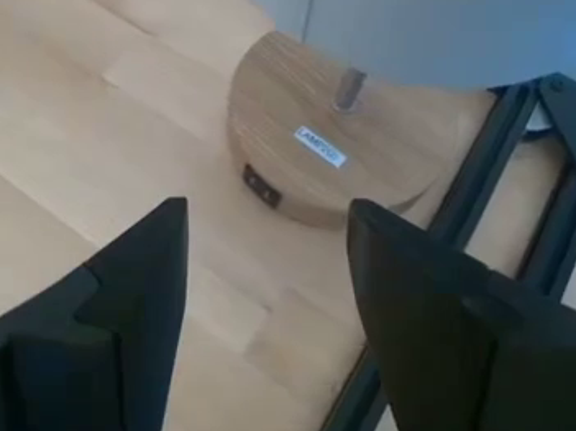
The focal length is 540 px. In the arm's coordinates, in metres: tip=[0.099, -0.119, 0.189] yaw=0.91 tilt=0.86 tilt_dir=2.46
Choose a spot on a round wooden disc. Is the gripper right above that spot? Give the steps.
Round wooden disc: pixel (393, 140)
Spot straight below the gripper: (236, 358)
Error right in the image ~ 0.092 m
Error up in the image ~ 0.117 m
Image right, in the arm's axes = (cos(yaw), sin(yaw)) = (cos(0.91), sin(0.91)) = (0.614, 0.790)
Image up, in the arm's axes = (-sin(yaw), cos(yaw)) = (-0.790, 0.614)
Move = error right * image right + error up * image up = 0.092 * (0.614, 0.790) + 0.117 * (-0.790, 0.614) = (-0.036, 0.145) m
New position = tip + move = (0.099, -0.119) + (-0.036, 0.145) = (0.063, 0.026) m
Distance to move = sqrt((-0.036)**2 + 0.145**2) = 0.149 m
Lined up (within 0.02 m)? 0.149 >= 0.02, so no
